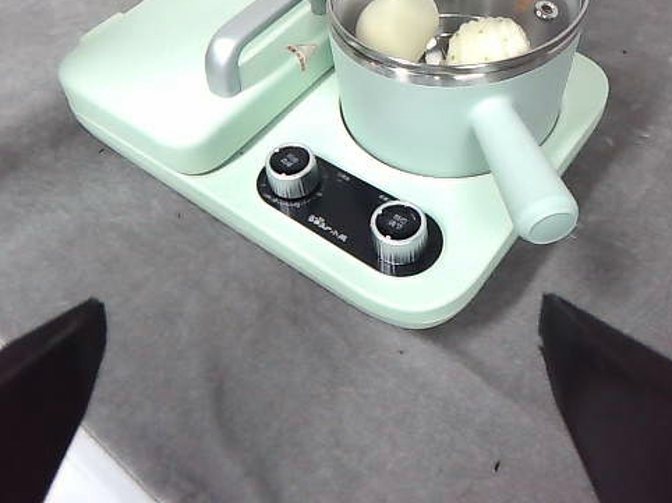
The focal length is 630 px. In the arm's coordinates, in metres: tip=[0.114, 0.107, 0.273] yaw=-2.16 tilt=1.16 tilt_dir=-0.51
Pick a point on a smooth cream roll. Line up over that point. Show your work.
Smooth cream roll: pixel (398, 20)
Spot straight below the gripper: below the image
Offset right in the image ≈ 0.030 m
Offset up in the image ≈ 0.298 m
Image right, in the arm's axes = (cos(yaw), sin(yaw)) = (cos(-2.16), sin(-2.16)) = (-0.556, -0.831)
Image up, in the arm's axes = (-sin(yaw), cos(yaw)) = (0.831, -0.556)
Move = offset right * image right + offset up * image up = 0.030 * (-0.556, -0.831) + 0.298 * (0.831, -0.556) = (0.231, -0.191) m
New position = tip + move = (0.114, 0.107) + (0.231, -0.191) = (0.345, -0.084) m
Distance to move = sqrt(0.231^2 + (-0.191)^2) = 0.300 m
Lined up before the move (within 0.02 m)? 0.300 >= 0.02, so no
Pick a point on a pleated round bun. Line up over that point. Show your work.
Pleated round bun: pixel (488, 42)
Spot straight below the gripper: below the image
Offset right in the image ≈ 0.082 m
Offset up in the image ≈ 0.261 m
Image right, in the arm's axes = (cos(yaw), sin(yaw)) = (cos(-2.16), sin(-2.16)) = (-0.556, -0.831)
Image up, in the arm's axes = (-sin(yaw), cos(yaw)) = (0.831, -0.556)
Move = offset right * image right + offset up * image up = 0.082 * (-0.556, -0.831) + 0.261 * (0.831, -0.556) = (0.171, -0.213) m
New position = tip + move = (0.114, 0.107) + (0.171, -0.213) = (0.285, -0.106) m
Distance to move = sqrt(0.171^2 + (-0.213)^2) = 0.273 m
Lined up before the move (within 0.02 m)? 0.273 >= 0.02, so no
